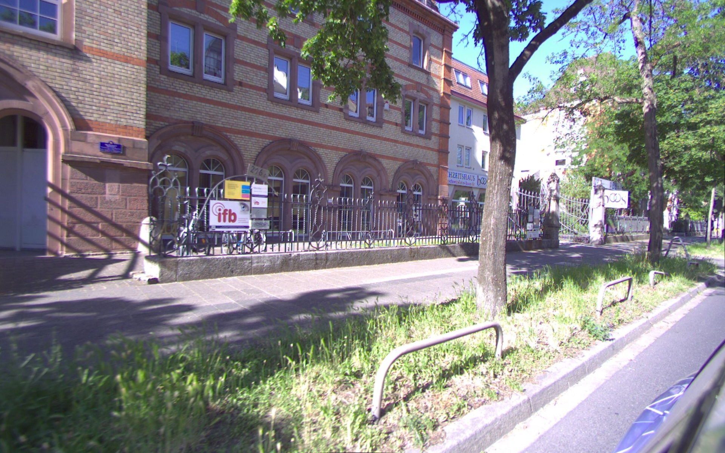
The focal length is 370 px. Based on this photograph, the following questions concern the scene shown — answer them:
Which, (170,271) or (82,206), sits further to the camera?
(82,206)

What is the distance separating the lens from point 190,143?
11.8m

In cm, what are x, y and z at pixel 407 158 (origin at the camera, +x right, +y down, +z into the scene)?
(241, -293, 1804)

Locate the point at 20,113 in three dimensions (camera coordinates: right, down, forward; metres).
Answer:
(-6.98, -2.17, 7.76)

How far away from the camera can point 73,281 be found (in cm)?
555

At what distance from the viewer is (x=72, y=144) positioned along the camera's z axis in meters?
8.13

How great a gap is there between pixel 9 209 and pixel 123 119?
11.4 feet

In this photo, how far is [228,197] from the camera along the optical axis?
6466mm

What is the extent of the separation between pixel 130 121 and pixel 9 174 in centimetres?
315

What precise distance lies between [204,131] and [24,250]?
17.9 ft

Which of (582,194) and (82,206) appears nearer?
(82,206)

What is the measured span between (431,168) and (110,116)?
14.2 metres

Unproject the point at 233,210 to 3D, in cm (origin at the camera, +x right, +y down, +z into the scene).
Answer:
(-215, -20, 650)

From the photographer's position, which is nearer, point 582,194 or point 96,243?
point 96,243

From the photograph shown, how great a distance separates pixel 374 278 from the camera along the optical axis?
6.80 meters

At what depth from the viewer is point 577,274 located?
7.38 metres

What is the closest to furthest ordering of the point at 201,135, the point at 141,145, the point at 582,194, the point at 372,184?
1. the point at 141,145
2. the point at 201,135
3. the point at 372,184
4. the point at 582,194

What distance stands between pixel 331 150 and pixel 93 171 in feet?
27.7

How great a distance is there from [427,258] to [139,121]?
25.6ft

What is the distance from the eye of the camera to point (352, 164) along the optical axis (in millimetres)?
16028

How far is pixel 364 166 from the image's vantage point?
16.6 m

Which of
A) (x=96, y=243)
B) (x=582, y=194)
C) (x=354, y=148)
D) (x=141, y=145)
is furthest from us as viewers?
(x=582, y=194)

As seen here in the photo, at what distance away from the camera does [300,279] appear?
650 cm
